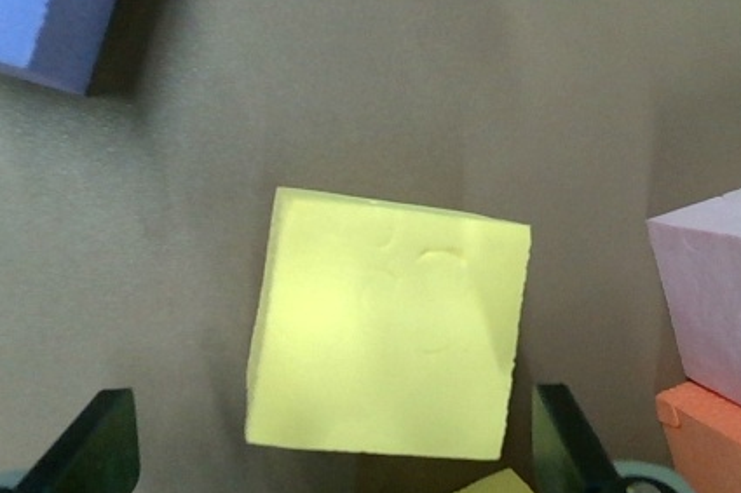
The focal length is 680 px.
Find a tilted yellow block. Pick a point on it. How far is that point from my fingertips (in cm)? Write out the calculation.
Where the fingertips would meet: at (336, 396), depth ≈ 16.4 cm
Tilted yellow block: at (387, 324), depth ≈ 16.3 cm
Forward = object depth - fingertip depth = 16.3 - 16.4 = -0.1 cm
Right of the fingertips ≈ 1.3 cm
Down from the fingertips ≈ -1.8 cm
Distance = sqrt(forward^2 + right^2 + down^2) = sqrt((-0.1)^2 + 1.3^2 + (-1.8)^2) = 2.2 cm
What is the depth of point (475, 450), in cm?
16.5
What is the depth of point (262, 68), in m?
0.214
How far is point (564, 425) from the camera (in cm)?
12.8
